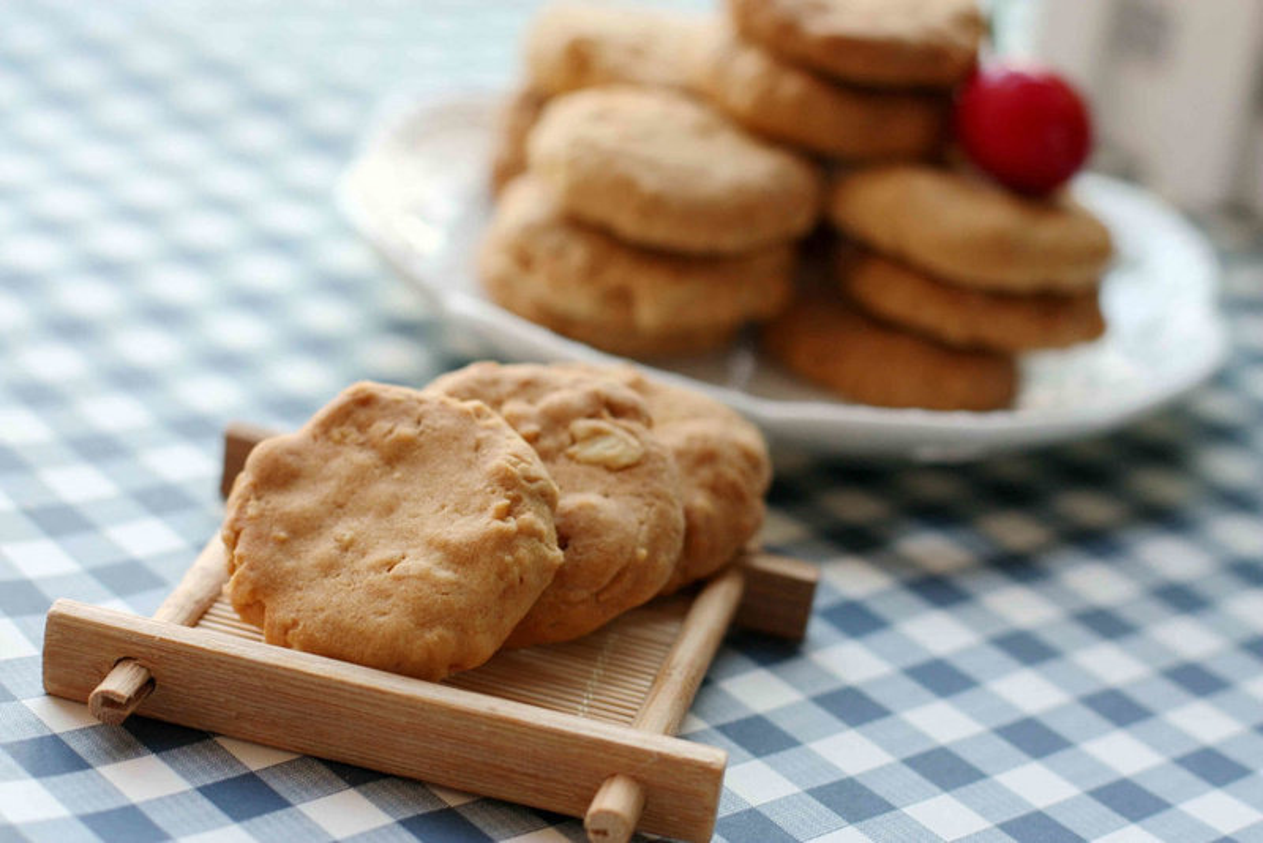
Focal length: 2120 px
> How much distance separates the camera from the wooden dowel leg at 172,611?
Options: 32.1 centimeters | 45.7 centimeters | 22.5 centimeters
32.1 centimeters
> From where this photo was taken, how far away is the spot at pixel 338,346?
Options: 32.1 centimeters | 45.8 centimeters
45.8 centimeters
> i need the depth for the cookie at 393,532
Options: 31.7 centimeters | 50.0 centimeters | 12.7 centimeters | 20.0 centimeters
31.7 centimeters
> Does the stack of cookie at 488,515 appear deeper in the image than the red cherry at 1023,127?
Options: No | Yes
No
> Range to the white ceramic plate at 1053,403?
Options: 46.1 centimeters | 24.8 centimeters
46.1 centimeters
> Camera-to-spot at pixel 635,174 range?
Options: 42.5 centimeters | 12.7 centimeters | 77.7 centimeters | 23.2 centimeters
42.5 centimeters
